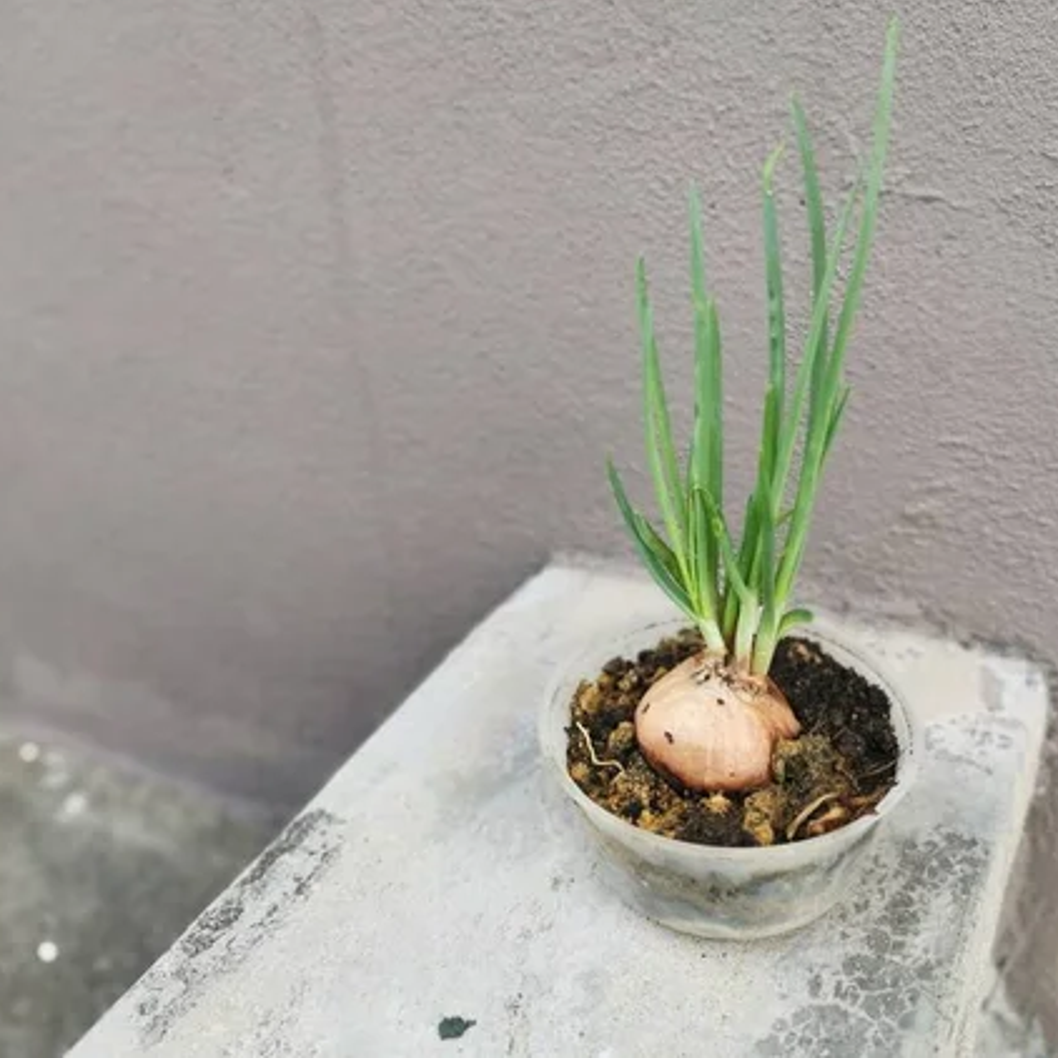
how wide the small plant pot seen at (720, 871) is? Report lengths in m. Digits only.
0.102
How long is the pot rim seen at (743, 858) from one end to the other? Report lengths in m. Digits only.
0.122
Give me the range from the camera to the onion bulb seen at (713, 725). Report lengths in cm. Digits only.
55.7
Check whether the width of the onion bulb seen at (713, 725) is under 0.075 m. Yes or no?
Yes
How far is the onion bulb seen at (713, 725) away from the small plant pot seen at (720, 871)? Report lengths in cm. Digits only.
4.5
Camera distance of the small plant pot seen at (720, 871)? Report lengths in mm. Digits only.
543
